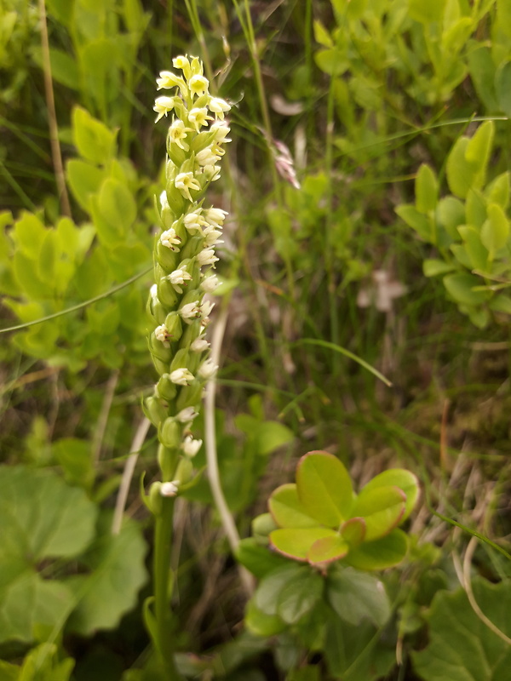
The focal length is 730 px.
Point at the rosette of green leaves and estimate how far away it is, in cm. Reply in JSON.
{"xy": [341, 514], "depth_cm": 17.6}
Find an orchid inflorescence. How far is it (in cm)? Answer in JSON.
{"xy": [185, 264], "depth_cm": 14.6}
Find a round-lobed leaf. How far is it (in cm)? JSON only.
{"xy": [324, 488], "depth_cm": 17.3}
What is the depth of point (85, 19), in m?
0.228
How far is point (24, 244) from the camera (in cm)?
20.5
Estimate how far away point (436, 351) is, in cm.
24.9
